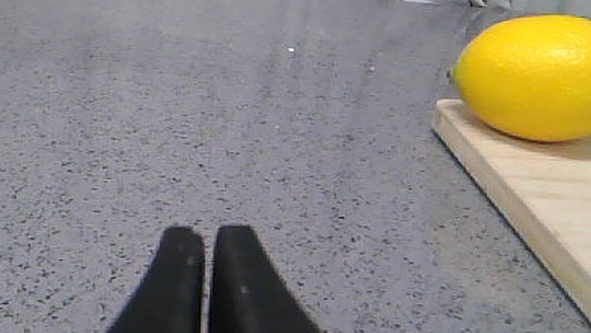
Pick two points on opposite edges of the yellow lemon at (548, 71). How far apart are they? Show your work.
Physical size ≈ 6.4 cm
Edges: (548, 15), (548, 140)
Size in pixels = 140 - 15 = 125 px
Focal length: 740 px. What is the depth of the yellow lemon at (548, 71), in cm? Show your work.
Distance = focal length · physical size / size in pixels = 740 · 6.4 / 125 = 37.9 cm
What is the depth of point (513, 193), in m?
0.342
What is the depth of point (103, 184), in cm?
35.3
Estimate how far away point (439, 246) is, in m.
0.324
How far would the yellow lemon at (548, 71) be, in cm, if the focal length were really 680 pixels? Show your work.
Distance = focal length · physical size / size in pixels = 680 · 6.4 / 125 = 34.8 cm
